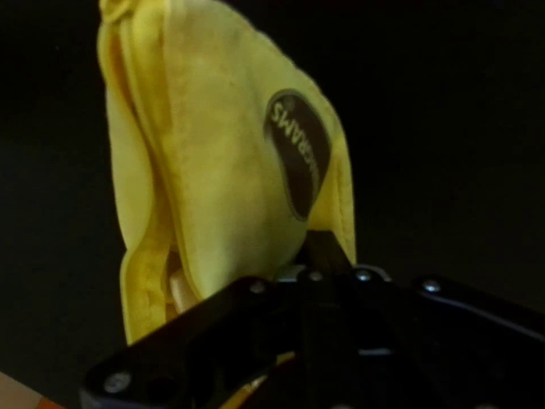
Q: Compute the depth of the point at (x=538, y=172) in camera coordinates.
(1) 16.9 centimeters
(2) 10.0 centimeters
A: (1)
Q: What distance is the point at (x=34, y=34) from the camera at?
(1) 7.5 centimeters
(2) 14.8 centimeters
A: (2)
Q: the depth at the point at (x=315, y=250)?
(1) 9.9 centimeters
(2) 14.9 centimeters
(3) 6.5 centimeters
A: (2)
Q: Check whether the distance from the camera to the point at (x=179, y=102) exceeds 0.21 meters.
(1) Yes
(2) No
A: (2)
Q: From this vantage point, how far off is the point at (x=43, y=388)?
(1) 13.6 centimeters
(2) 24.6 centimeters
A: (2)
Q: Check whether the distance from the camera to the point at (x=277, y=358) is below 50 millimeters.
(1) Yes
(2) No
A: (2)
